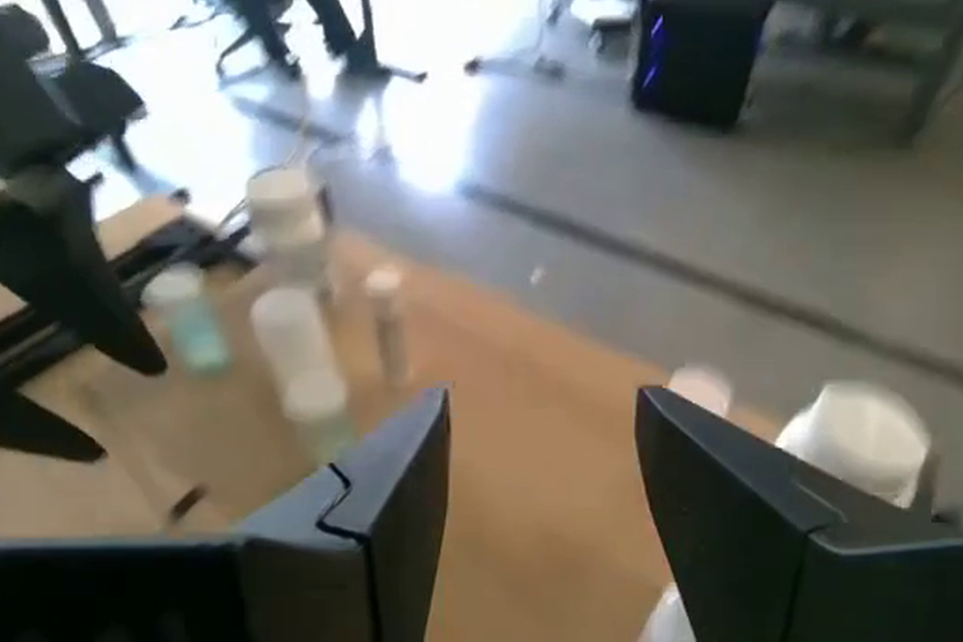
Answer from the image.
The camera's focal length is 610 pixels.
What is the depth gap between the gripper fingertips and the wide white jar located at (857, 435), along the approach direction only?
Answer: 95 mm more.
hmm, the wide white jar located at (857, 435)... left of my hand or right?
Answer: Easy: right.
